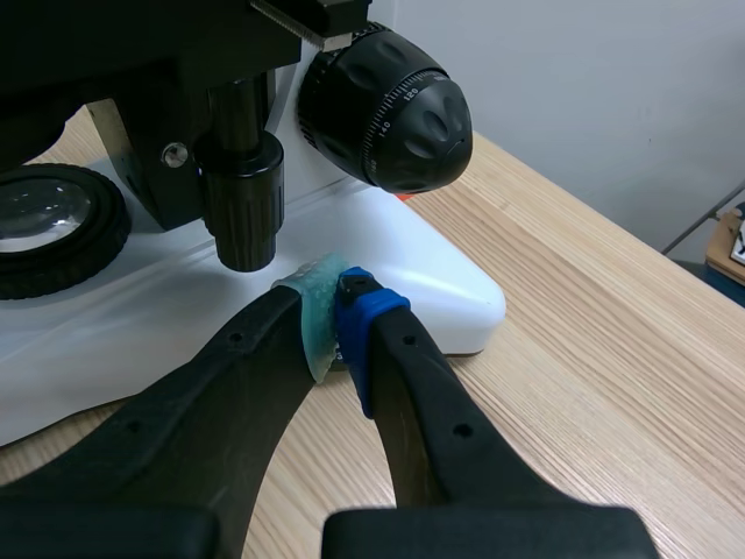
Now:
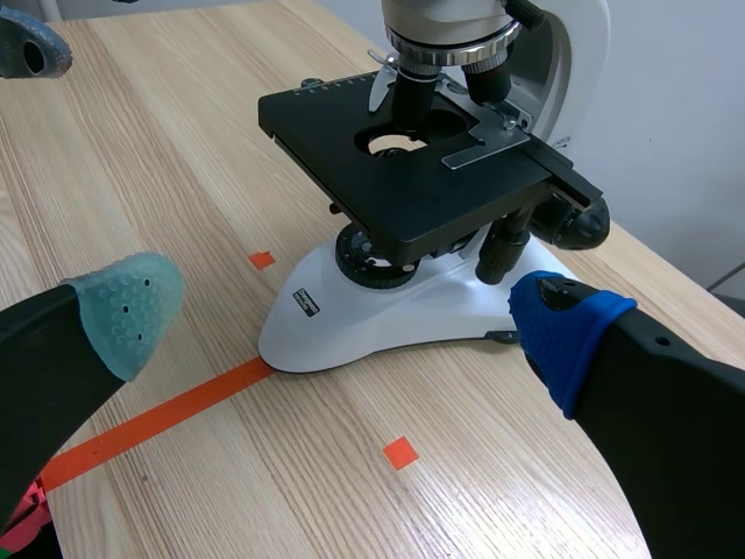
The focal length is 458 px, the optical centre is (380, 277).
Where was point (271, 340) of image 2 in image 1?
out of view
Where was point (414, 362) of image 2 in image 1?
hidden
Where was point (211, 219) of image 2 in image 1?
out of view
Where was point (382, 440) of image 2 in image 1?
out of view
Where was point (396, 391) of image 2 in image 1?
hidden
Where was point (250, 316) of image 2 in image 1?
out of view
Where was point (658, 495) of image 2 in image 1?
on the gripper
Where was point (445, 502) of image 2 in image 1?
out of view
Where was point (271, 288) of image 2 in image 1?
out of view
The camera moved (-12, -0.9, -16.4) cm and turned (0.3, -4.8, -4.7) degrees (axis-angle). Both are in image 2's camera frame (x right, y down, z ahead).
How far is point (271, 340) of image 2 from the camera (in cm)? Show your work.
Same point in image 1: out of view, so can't triangulate
Estimated depth ≈ 33.3 cm
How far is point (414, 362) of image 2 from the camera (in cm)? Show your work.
Same point in image 1: hidden, so can't triangulate
Estimated depth ≈ 37.1 cm
